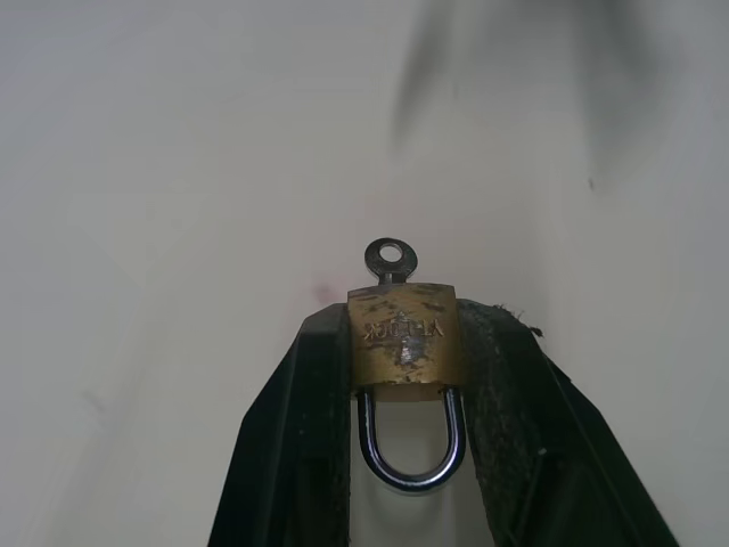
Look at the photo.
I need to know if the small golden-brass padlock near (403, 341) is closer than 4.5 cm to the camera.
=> no
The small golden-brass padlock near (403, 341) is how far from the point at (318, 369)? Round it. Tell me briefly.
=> ~2 cm
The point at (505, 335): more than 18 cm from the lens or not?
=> no
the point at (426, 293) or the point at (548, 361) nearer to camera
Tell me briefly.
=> Should be the point at (548, 361).
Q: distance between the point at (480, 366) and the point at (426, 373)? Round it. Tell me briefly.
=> Close to 1 cm.
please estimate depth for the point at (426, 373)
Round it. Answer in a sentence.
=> That's 8 cm.
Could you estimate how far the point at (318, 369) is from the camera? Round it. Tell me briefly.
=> Looks like 7 cm.
